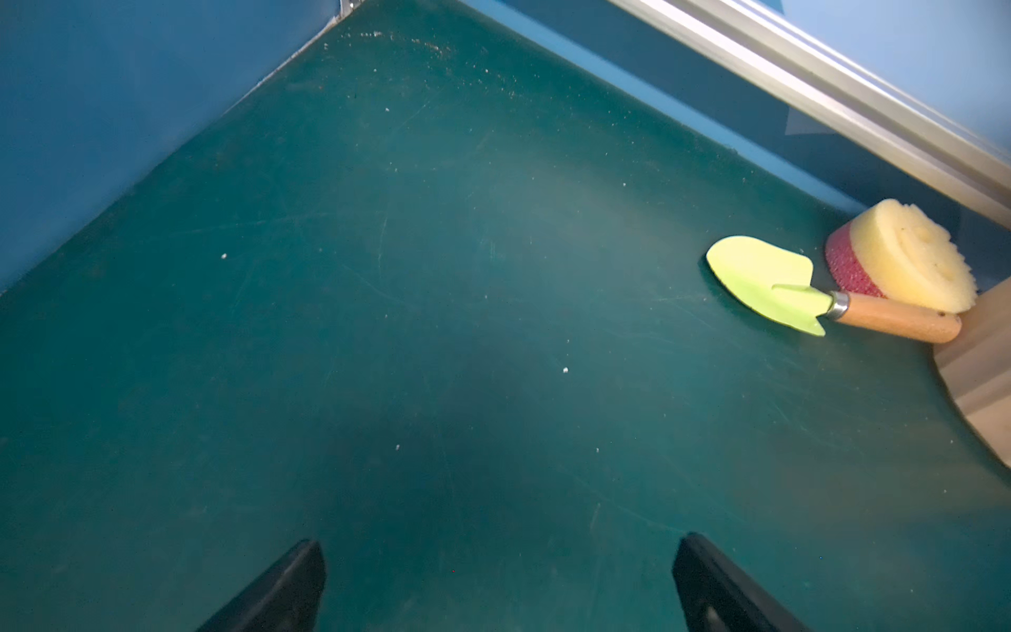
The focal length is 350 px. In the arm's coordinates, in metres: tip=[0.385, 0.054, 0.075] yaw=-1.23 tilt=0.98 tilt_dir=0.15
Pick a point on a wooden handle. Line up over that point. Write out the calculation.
Wooden handle: pixel (890, 317)
Spot straight below the gripper: (456, 543)
Gap right in the picture ≈ 0.307 m
Gap up in the picture ≈ 0.137 m
Picture right, in the arm's axes = (cos(yaw), sin(yaw)) = (cos(-1.23), sin(-1.23)) = (0.334, -0.942)
Picture up, in the arm's axes = (-sin(yaw), cos(yaw)) = (0.942, 0.334)
Move = gap right × picture right + gap up × picture up = 0.307 × (0.334, -0.942) + 0.137 × (0.942, 0.334) = (0.232, -0.243) m
Goal = tip + move = (0.385, 0.054) + (0.232, -0.243) = (0.617, -0.189) m
Length of the move = √(0.232² + (-0.243)²) = 0.336 m
Lined up before moving (within 0.02 m)? 0.336 ≥ 0.02, so no
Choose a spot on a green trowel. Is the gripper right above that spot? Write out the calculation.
Green trowel: pixel (763, 273)
Spot straight below the gripper: (456, 543)
Gap right in the picture ≈ 0.222 m
Gap up in the picture ≈ 0.169 m
Picture right, in the arm's axes = (cos(yaw), sin(yaw)) = (cos(-1.23), sin(-1.23)) = (0.334, -0.942)
Picture up, in the arm's axes = (-sin(yaw), cos(yaw)) = (0.942, 0.334)
Move = gap right × picture right + gap up × picture up = 0.222 × (0.334, -0.942) + 0.169 × (0.942, 0.334) = (0.233, -0.153) m
Goal = tip + move = (0.385, 0.054) + (0.233, -0.153) = (0.618, -0.099) m
Length of the move = √(0.233² + (-0.153)²) = 0.279 m
Lined up (within 0.02 m)? 0.279 ≥ 0.02, so no
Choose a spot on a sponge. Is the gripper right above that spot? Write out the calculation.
Sponge: pixel (893, 255)
Spot straight below the gripper: (456, 543)
Gap right in the picture ≈ 0.311 m
Gap up in the picture ≈ 0.178 m
Picture right, in the arm's axes = (cos(yaw), sin(yaw)) = (cos(-1.23), sin(-1.23)) = (0.334, -0.942)
Picture up, in the arm's axes = (-sin(yaw), cos(yaw)) = (0.942, 0.334)
Move = gap right × picture right + gap up × picture up = 0.311 × (0.334, -0.942) + 0.178 × (0.942, 0.334) = (0.272, -0.234) m
Goal = tip + move = (0.385, 0.054) + (0.272, -0.234) = (0.657, -0.180) m
Length of the move = √(0.272² + (-0.234)²) = 0.359 m
Lined up (within 0.02 m)? 0.359 ≥ 0.02, so no
